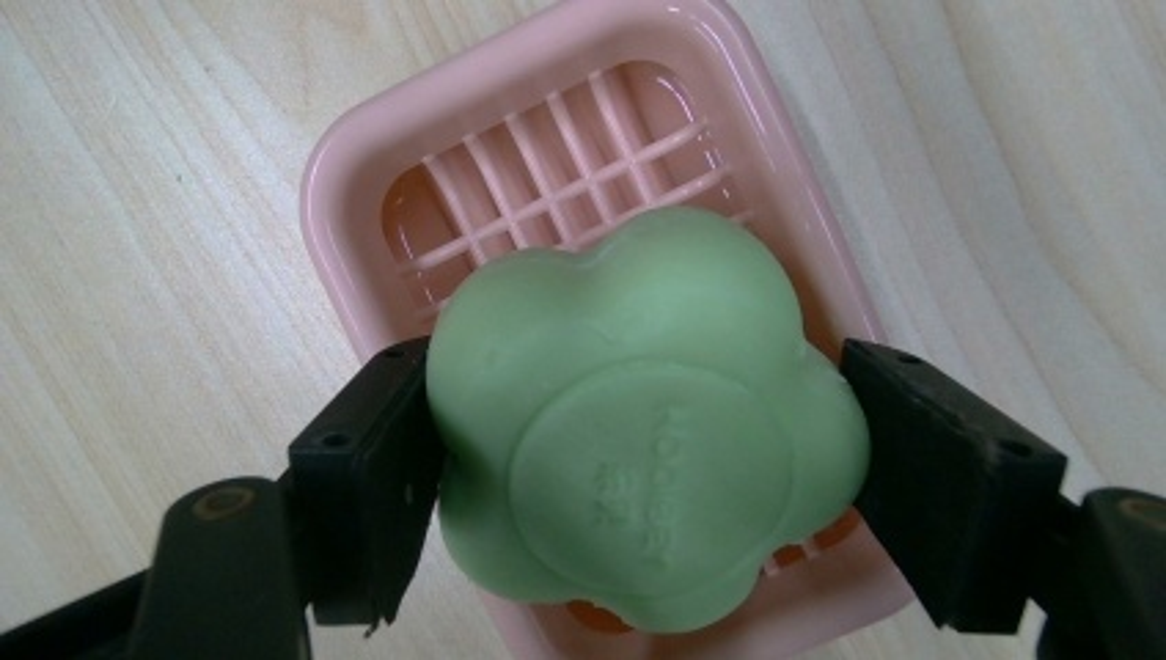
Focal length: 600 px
The physical width of the green soap comes out to 0.051 m.
Of the ribbed pink plastic dish and the green soap, the one farther from the camera is the ribbed pink plastic dish.
